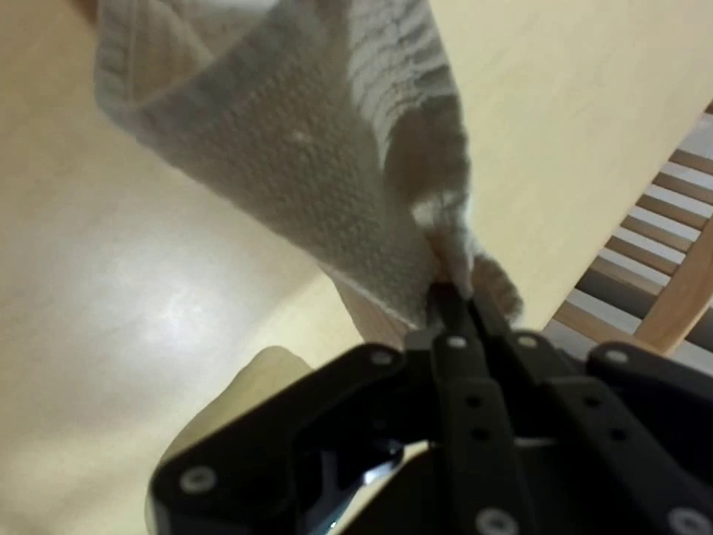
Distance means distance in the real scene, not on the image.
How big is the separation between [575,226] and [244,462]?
0.669m

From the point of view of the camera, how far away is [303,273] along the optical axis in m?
0.418

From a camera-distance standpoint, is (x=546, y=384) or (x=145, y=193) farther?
(x=145, y=193)

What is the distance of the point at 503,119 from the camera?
506mm

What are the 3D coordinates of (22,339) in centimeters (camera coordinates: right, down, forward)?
(-18.4, 4.0, 30.4)

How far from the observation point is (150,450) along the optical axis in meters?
0.389

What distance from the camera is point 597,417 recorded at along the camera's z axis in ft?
0.308

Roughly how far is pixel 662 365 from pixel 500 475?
0.198 ft

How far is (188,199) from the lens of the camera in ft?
1.098

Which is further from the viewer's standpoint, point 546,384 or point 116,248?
point 116,248

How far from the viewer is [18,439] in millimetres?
325

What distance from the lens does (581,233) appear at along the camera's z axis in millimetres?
702

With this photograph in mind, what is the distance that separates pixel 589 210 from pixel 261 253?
0.480m

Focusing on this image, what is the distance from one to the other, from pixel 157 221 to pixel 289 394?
250 millimetres

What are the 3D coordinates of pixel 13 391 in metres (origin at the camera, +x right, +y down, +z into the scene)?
(-0.194, 0.070, 0.312)

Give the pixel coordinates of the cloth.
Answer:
(295,142)

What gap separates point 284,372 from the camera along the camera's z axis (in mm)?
437

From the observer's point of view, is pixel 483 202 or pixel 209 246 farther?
pixel 483 202
